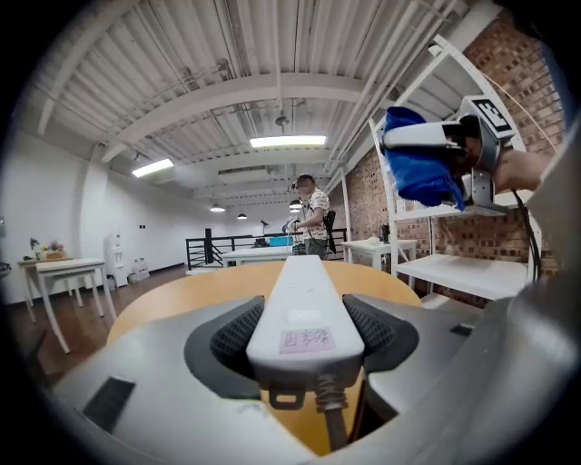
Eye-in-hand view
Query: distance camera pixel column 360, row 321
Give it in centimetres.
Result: 7.6
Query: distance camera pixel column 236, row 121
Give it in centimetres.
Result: 171.5
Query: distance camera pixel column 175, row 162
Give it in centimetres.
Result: 223.2
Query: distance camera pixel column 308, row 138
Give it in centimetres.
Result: 172.2
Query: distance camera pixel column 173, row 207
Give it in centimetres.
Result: 288.9
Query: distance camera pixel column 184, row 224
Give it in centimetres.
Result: 324.4
